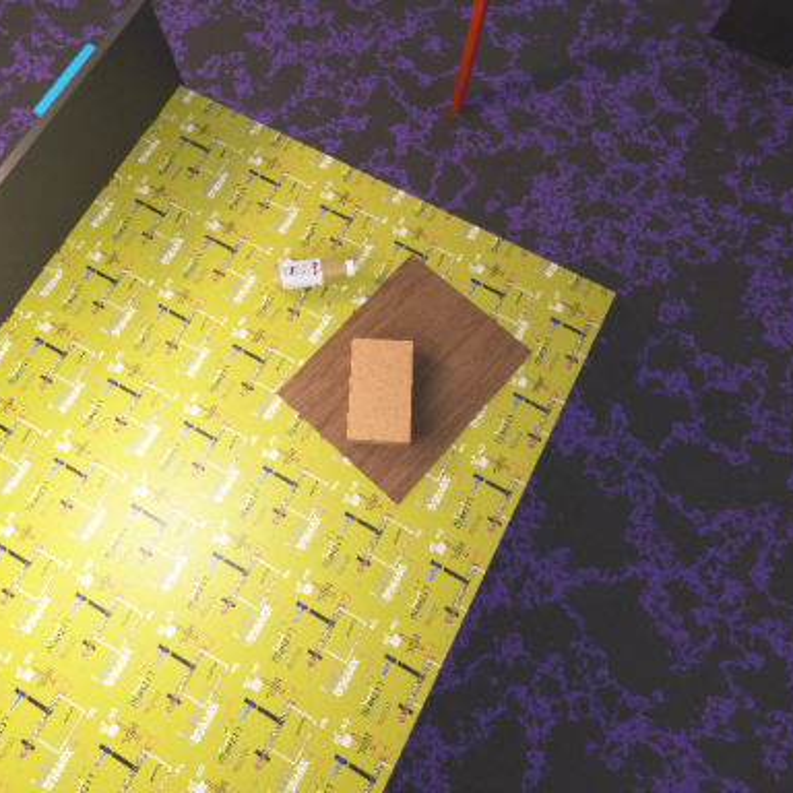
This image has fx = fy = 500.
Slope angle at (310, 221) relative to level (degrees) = 0
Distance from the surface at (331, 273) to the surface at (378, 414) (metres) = 0.290
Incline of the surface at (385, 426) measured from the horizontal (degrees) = 0
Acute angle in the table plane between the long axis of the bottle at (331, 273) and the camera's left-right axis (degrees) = 9
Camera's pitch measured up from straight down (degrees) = 13
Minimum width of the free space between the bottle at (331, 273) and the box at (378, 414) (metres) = 0.128
